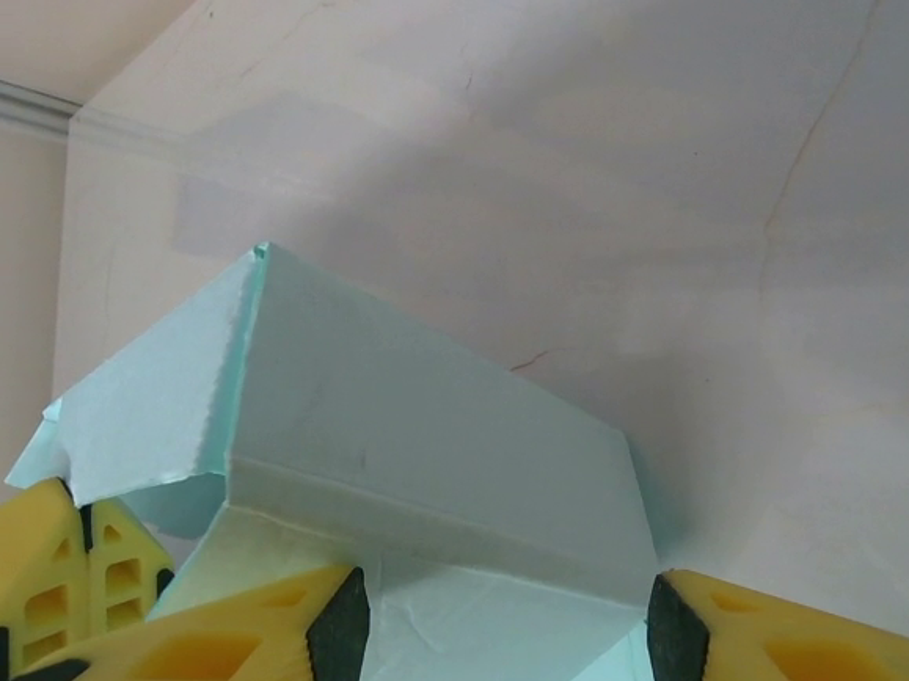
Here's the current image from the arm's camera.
Vertical fingertip aim correction toward the paper box at (423,455) (wrist cam) ... up
lateral correction for the paper box at (423,455) ... left 1.4 centimetres
TCP to the paper box at (423,455) along tool axis ... 1.7 centimetres
